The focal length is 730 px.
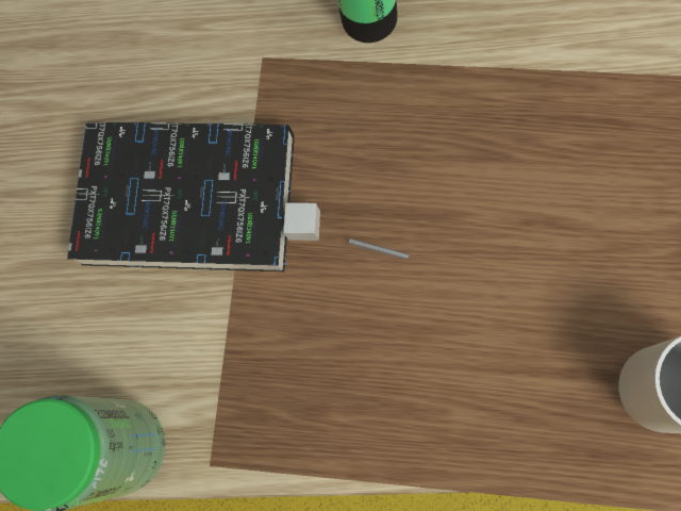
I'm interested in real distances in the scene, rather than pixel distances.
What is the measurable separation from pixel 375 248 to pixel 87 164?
30.0 centimetres

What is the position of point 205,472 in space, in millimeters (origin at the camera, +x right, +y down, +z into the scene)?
(-127, 204, 694)

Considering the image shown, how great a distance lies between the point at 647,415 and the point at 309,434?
302 millimetres

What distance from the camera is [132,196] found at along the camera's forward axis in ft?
2.39

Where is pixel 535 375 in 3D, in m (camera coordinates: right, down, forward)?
(0.183, 0.112, 0.678)

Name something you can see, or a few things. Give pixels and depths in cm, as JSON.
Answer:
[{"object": "jar", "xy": [76, 451], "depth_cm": 55.8}, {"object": "block", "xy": [301, 221], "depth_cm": 70.5}]

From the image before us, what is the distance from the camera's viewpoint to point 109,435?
581 mm

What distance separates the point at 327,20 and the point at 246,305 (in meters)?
0.32

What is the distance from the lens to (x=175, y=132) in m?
0.74

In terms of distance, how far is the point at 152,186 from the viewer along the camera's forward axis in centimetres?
73.0

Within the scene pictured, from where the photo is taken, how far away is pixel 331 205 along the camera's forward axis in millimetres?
737

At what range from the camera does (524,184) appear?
0.72 meters

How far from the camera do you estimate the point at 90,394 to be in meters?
0.72

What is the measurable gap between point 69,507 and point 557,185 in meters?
0.52

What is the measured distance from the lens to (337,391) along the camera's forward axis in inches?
27.39
